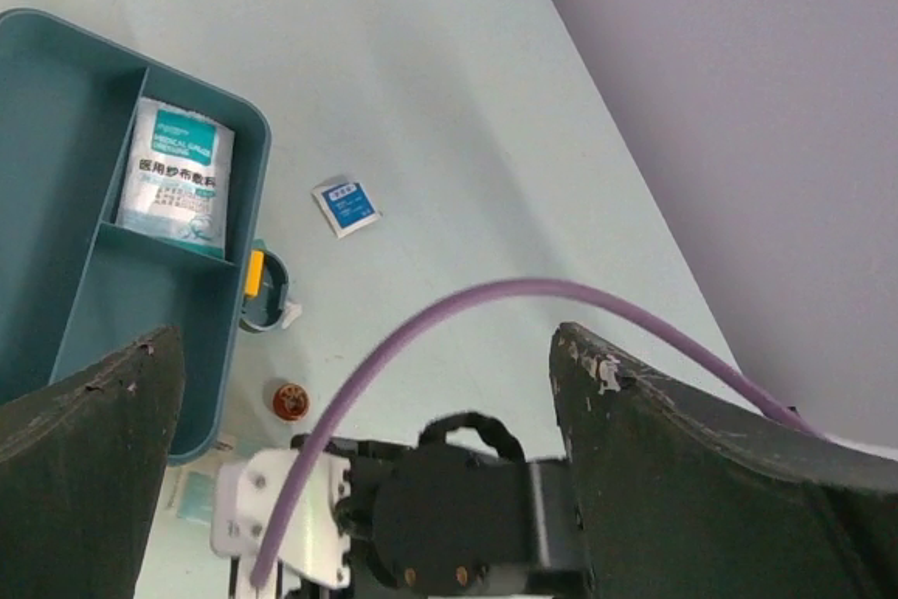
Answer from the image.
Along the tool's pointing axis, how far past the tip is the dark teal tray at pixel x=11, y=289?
The dark teal tray at pixel x=11, y=289: 10.9 cm.
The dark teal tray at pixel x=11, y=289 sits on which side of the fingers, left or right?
From what I can see, left.
